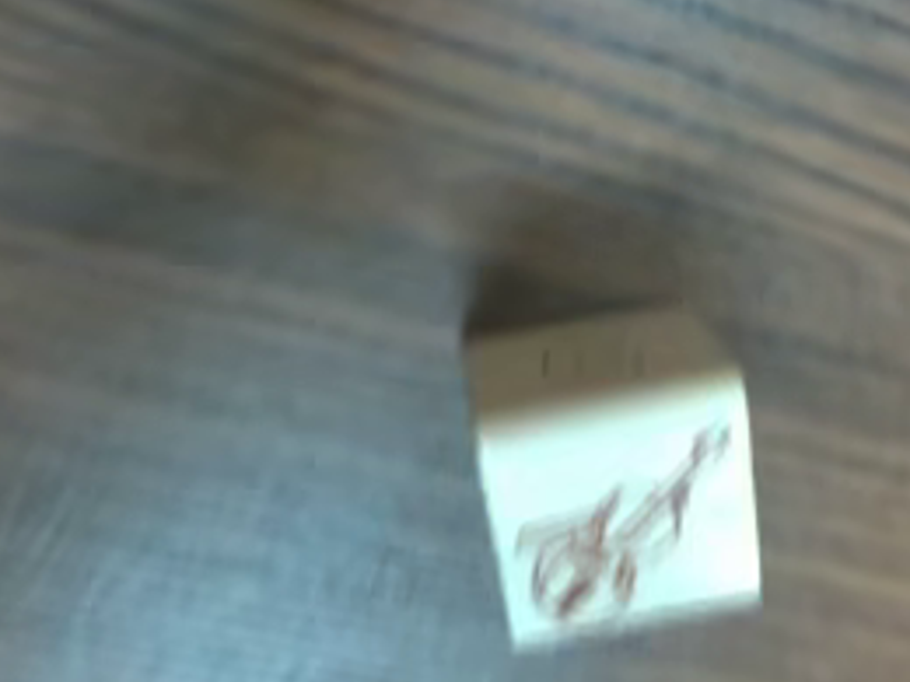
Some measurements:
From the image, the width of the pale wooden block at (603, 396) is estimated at 29 mm.
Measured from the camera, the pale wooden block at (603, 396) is 125 mm away.
